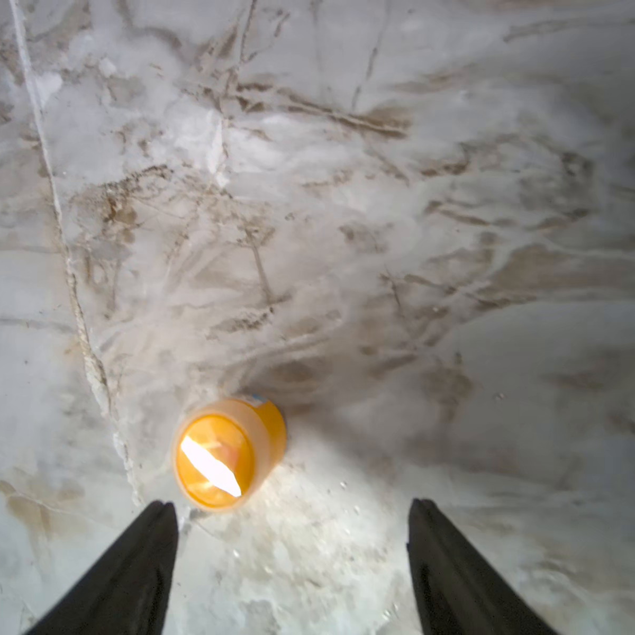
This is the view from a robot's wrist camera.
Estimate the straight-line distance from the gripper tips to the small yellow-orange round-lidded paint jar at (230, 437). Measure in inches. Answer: 1.3 in.
